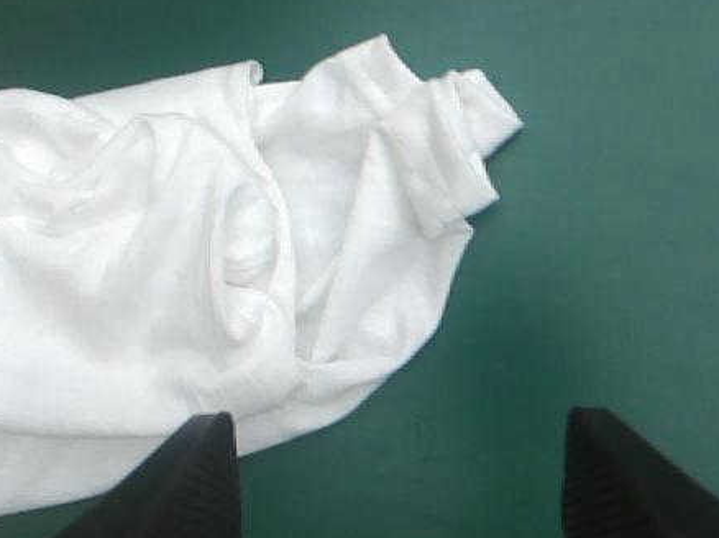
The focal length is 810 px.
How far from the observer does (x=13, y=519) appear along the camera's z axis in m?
0.325

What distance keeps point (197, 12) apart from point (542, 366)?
0.616 feet

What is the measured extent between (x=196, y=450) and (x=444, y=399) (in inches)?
7.97

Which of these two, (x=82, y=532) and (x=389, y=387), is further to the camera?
(x=389, y=387)

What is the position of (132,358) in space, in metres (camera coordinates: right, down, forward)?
(-0.085, 0.033, 0.308)

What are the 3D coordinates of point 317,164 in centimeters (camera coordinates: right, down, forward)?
(-1.5, -3.7, 29.0)

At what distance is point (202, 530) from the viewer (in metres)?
0.104

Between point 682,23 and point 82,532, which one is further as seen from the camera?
point 682,23

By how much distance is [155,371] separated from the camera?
306mm

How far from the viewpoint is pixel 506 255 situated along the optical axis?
0.296 m

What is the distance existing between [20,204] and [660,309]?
0.796 feet

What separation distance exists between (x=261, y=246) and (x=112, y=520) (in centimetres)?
20.7

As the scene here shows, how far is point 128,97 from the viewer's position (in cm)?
31.3

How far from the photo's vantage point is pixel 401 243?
285 millimetres

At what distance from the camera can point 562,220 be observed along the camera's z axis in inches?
11.51

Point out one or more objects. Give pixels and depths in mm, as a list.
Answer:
- rolled cuff [458,128]: 260 mm

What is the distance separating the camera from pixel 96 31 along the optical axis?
1.056ft
